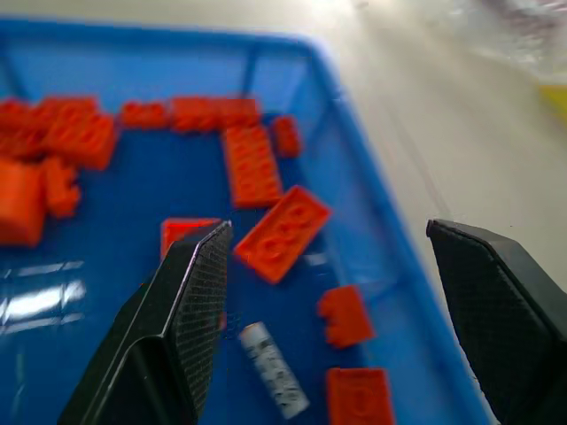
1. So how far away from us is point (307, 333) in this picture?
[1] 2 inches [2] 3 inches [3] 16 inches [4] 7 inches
4
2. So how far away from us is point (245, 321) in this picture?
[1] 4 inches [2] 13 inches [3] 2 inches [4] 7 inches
4
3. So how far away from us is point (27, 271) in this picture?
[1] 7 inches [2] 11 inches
1
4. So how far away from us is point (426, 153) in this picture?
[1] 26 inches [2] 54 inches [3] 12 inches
3
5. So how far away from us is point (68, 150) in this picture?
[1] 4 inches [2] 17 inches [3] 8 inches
3
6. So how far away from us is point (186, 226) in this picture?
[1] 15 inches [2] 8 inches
2
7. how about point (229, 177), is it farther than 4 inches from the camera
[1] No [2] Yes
2
